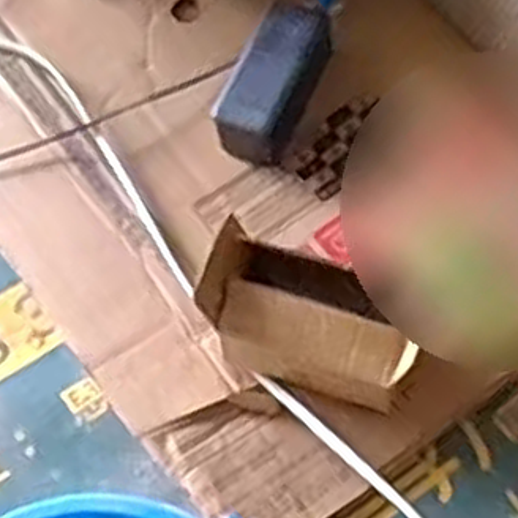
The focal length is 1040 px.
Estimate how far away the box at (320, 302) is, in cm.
76.4
